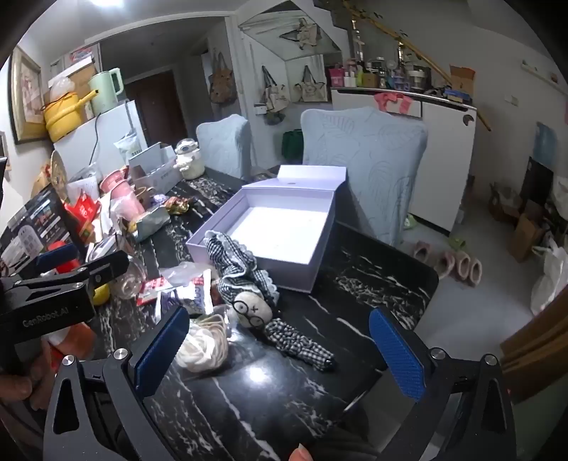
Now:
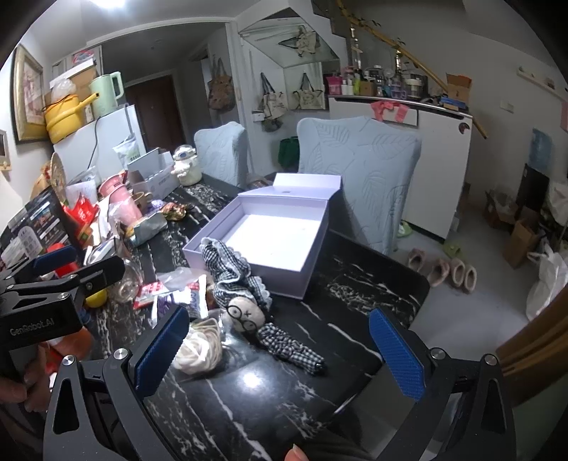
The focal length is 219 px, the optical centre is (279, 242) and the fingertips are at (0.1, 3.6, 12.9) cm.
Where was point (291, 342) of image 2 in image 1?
[300, 338]
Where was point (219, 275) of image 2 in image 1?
[225, 269]
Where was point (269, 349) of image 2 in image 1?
[277, 345]
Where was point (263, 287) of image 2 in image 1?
[270, 280]
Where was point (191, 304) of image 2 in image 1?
[196, 299]
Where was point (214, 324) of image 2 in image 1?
[220, 320]
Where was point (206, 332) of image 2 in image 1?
[211, 329]
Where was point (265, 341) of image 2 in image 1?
[273, 337]
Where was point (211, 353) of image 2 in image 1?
[217, 350]
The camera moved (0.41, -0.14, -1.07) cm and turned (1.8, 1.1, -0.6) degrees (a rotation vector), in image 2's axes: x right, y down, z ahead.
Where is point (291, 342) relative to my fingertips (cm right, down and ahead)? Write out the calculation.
In image 1: (300, 338)
Lens distortion: small
With the camera's turn undone = (300, 338) rotated by (-1.8, -1.1, 0.6) degrees = (295, 346)
Parallax in x = 295 - 291 = 4 px, too small to triangulate
Depth by eye ≈ 25.0 cm
Right of the camera ≈ 1.5 cm
Down from the camera ≈ 12.4 cm
Offset = (right, down, depth) - fingertips = (1.5, 12.4, 25.0) - (0.1, 3.6, 12.9) = (1.4, 8.8, 12.1) cm
If I closed now, would that point be between the fingertips? no
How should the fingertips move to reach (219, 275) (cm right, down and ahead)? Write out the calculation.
In image 1: (225, 269)
Lens distortion: small
With the camera's turn undone = (225, 269) rotated by (-1.8, -1.1, 0.6) degrees = (220, 276)
Parallax in x = 220 - 219 = 1 px, too small to triangulate
Depth by eye ≈ 29.5 cm
Right of the camera ≈ -8.3 cm
Down from the camera ≈ 4.6 cm
Offset = (right, down, depth) - fingertips = (-8.3, 4.6, 29.5) - (0.1, 3.6, 12.9) = (-8.4, 1.0, 16.6) cm
If I closed now, would that point be between the fingertips? no
